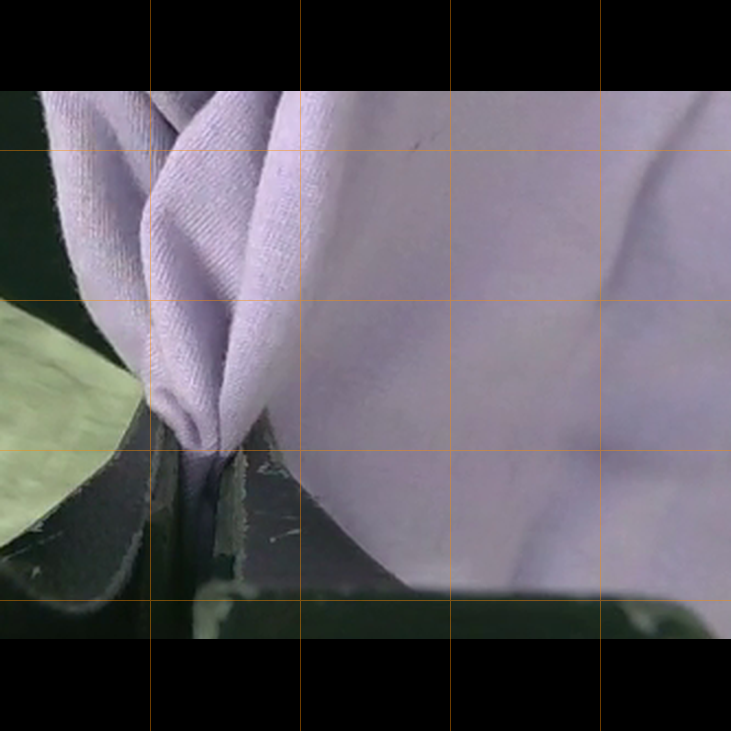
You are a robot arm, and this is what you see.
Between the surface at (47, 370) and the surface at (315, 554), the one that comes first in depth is the surface at (315, 554).
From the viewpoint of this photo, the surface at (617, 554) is 24.6 cm away.
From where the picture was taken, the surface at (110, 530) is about 8.5 cm away.
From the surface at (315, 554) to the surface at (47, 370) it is 28.5 cm.
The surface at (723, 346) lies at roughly 24.1 cm from the camera.
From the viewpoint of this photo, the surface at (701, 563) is 24.7 cm away.
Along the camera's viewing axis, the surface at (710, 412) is 24.4 cm out.
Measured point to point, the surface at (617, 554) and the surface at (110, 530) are 18.9 cm apart.
